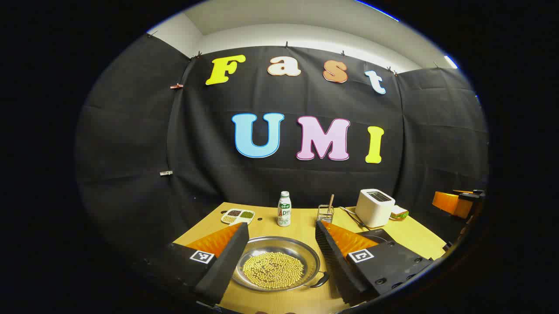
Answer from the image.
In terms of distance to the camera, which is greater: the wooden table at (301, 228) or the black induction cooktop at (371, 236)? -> The wooden table
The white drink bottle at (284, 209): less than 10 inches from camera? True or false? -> False
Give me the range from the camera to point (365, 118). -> 33 inches
